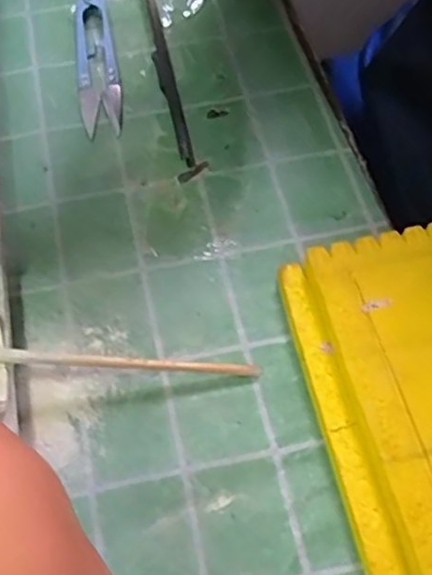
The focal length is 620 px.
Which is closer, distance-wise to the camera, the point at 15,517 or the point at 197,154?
the point at 15,517

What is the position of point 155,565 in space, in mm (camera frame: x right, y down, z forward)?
(-24, 109, 250)

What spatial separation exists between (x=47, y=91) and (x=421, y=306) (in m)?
0.232

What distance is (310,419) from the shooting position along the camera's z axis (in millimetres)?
274

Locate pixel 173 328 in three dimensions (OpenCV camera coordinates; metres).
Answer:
(-0.020, 0.019, 0.291)

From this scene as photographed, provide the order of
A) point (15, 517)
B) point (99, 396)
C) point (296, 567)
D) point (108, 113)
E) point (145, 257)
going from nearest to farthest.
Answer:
1. point (15, 517)
2. point (296, 567)
3. point (99, 396)
4. point (145, 257)
5. point (108, 113)

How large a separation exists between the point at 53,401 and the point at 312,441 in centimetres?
11.3

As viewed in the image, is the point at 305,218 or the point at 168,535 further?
the point at 305,218

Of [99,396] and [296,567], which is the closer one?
[296,567]

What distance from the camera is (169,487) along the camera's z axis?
25.9 centimetres

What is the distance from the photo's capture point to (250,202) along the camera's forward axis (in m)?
0.320

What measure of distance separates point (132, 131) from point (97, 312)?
10.8cm

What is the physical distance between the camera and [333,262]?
10.97 inches

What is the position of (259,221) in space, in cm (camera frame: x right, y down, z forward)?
(2.2, -3.3, 31.5)

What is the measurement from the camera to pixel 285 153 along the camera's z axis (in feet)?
1.093

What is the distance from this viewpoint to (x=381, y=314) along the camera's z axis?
0.269 m

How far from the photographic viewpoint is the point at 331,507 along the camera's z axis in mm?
260

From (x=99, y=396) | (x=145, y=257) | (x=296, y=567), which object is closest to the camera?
(x=296, y=567)

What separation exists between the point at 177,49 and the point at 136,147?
7.3cm

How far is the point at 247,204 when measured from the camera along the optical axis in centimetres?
32.0

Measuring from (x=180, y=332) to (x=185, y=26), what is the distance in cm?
19.4

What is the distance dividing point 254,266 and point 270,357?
46mm

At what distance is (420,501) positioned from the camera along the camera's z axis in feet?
0.780
